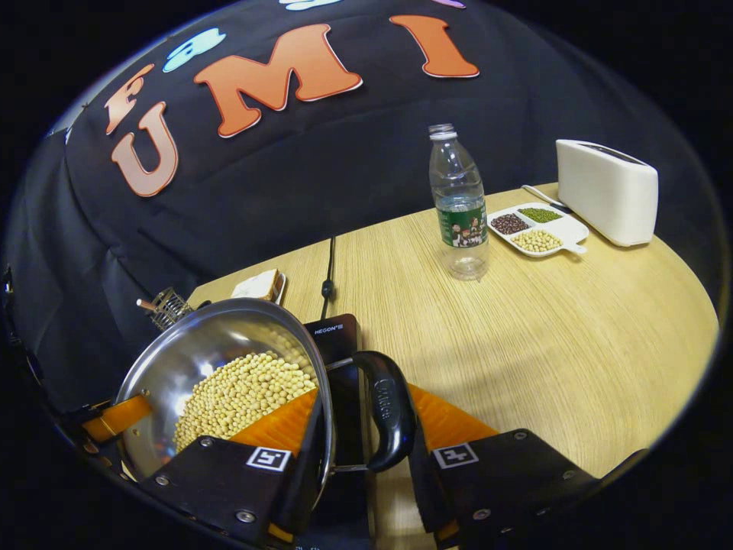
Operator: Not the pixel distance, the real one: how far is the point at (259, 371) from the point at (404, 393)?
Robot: 15 cm
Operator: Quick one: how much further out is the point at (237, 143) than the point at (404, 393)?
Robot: 31 cm
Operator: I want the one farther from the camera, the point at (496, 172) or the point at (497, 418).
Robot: The point at (496, 172)
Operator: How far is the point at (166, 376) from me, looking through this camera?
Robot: 19 cm
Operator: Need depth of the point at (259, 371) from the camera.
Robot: 20 cm
